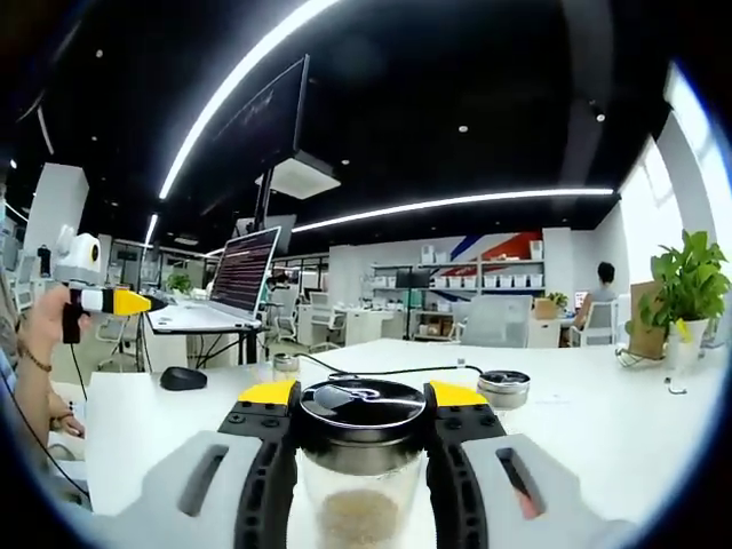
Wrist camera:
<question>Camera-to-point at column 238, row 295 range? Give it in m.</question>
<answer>0.58 m, roughly.</answer>
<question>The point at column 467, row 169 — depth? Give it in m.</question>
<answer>Roughly 2.88 m.</answer>
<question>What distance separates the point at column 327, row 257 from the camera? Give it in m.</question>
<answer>About 5.42 m.</answer>
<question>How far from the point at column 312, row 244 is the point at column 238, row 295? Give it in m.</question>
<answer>My estimate is 5.00 m.</answer>
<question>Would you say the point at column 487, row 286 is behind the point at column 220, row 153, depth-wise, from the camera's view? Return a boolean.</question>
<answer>True</answer>
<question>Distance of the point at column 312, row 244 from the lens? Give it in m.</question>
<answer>Close to 5.45 m.</answer>
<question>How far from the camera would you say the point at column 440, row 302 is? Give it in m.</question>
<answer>Approximately 4.95 m.</answer>
